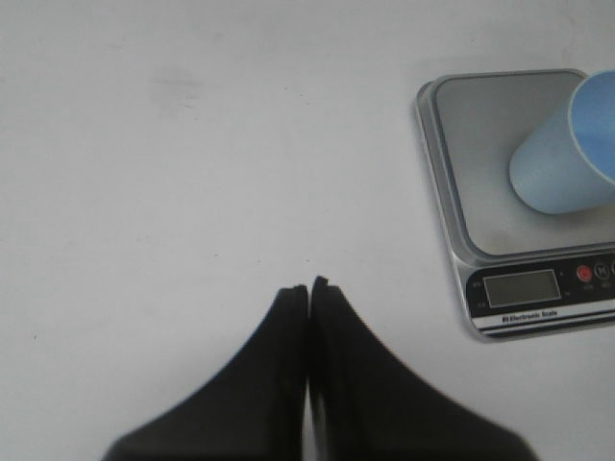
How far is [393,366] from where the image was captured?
0.081 m

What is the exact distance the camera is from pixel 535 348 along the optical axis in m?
0.343

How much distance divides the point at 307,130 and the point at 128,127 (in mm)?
135

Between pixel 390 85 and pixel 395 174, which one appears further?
pixel 390 85

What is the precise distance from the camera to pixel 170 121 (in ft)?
1.182

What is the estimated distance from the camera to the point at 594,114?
11.95 inches

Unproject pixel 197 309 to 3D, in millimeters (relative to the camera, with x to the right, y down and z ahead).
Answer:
(-75, 68, 321)

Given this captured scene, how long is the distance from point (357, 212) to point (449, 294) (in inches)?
3.52

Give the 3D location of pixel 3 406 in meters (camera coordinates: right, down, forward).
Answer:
(-0.186, 0.121, 0.289)

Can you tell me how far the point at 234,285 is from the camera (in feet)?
1.080

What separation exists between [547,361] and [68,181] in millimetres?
364

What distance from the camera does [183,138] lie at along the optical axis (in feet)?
1.172

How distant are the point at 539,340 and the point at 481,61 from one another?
23.5 centimetres

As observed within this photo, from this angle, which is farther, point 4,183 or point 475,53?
point 475,53

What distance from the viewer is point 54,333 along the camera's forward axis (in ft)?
1.001

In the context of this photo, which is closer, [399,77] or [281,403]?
[281,403]

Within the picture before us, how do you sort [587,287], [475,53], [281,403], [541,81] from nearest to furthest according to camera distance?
[281,403] → [587,287] → [541,81] → [475,53]

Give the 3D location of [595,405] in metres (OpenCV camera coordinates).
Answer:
(0.203, 0.139, 0.335)

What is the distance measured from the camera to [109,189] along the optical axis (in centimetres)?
33.8

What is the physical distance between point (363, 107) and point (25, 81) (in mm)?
259

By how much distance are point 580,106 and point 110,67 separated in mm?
332

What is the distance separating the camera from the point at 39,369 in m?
0.298

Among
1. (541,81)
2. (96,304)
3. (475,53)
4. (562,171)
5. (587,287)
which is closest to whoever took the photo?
(562,171)
